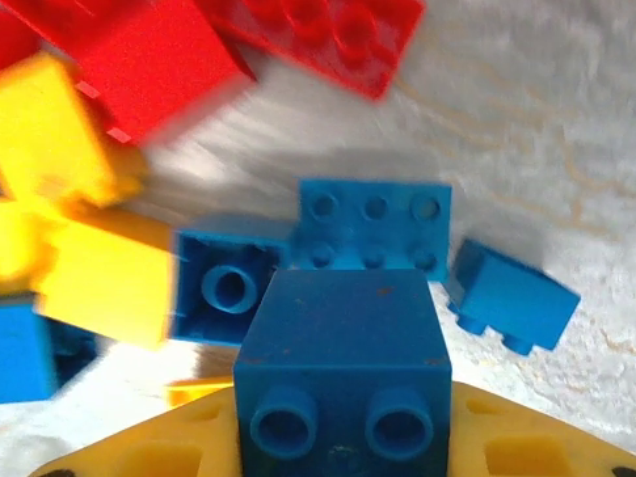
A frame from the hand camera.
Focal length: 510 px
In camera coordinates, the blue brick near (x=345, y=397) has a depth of 7.3 cm.
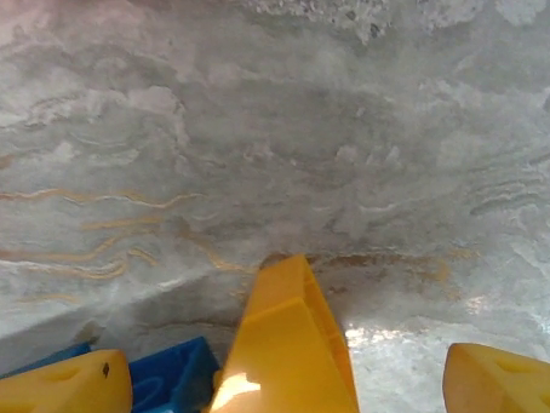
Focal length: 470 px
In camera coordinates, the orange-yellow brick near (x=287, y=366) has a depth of 9.5 cm.
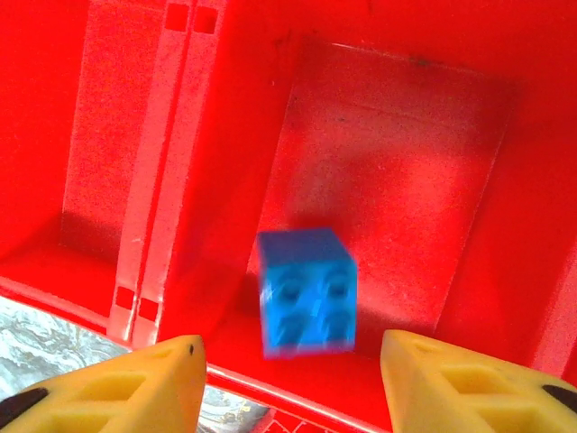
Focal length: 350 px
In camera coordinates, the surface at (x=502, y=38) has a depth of 11.5 cm.
